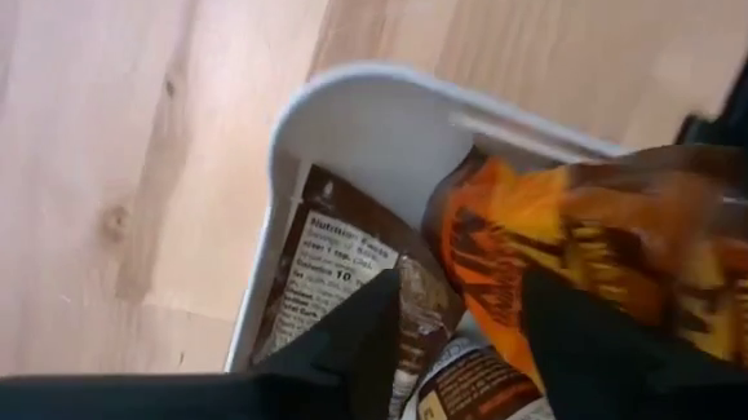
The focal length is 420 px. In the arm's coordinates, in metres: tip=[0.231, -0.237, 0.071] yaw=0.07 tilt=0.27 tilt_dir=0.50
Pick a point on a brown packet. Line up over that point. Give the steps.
Brown packet: at (349, 242)
Spot straight below the gripper: (399, 222)
Offset right in the picture ≈ -0.022 m
Offset up in the picture ≈ -0.008 m
Picture right, in the arm's axes = (cos(yaw), sin(yaw)) = (cos(0.07), sin(0.07)) = (0.998, 0.070)
Picture up, in the arm's axes = (-sin(yaw), cos(yaw)) = (-0.070, 0.998)
Move = offset right * picture right + offset up * picture up = -0.022 * (0.998, 0.070) + (-0.008) * (-0.070, 0.998) = (-0.021, -0.010) m
New position = tip + move = (0.231, -0.237) + (-0.021, -0.010) = (0.210, -0.247) m
Length of the move = sqrt((-0.021)^2 + (-0.010)^2) = 0.023 m
Lined up already (within 0.02 m)? 0.023 >= 0.02, so no
